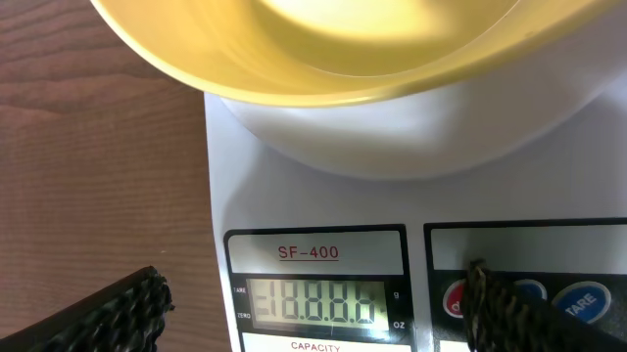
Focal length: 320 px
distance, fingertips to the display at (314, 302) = 2.1 centimetres
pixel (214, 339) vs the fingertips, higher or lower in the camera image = Lower
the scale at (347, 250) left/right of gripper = Right
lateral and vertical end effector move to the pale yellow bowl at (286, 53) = 0.8 centimetres left, 6.3 centimetres up
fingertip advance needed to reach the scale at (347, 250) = 1.4 centimetres
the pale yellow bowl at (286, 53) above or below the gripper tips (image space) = Above
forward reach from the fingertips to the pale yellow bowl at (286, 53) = 3.3 centimetres
